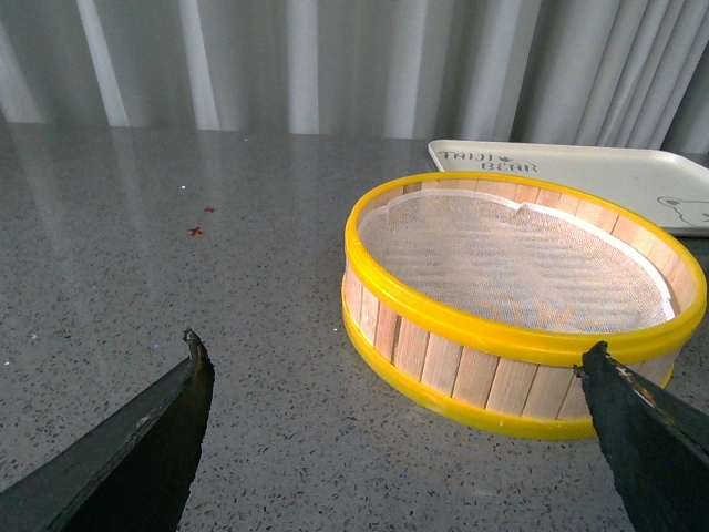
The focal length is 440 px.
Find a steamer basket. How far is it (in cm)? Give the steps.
Location: (493, 376)
Edge pixels: (346, 265), (682, 345)
Span in pixels = √((682 − 346)² + (345 − 265)²) = 345 px
True span ≈ 17.9 cm
Distance = focal length × true span ÷ span in pixels = 440 × 17.9 ÷ 345 = 22.8 cm
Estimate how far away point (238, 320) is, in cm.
30.3
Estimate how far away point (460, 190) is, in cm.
37.9
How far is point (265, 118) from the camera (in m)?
0.704
